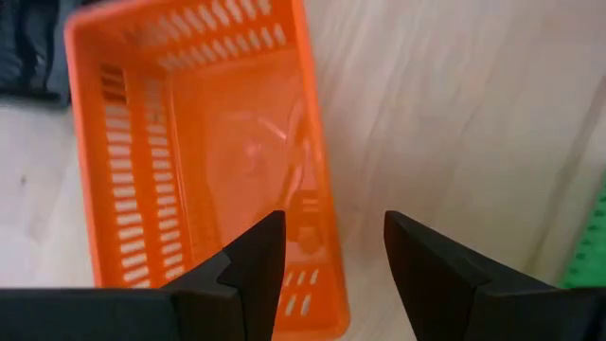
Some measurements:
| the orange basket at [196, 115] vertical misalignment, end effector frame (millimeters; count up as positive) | 25 |
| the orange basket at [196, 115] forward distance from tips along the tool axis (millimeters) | 91 |
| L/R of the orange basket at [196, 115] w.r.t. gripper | left |
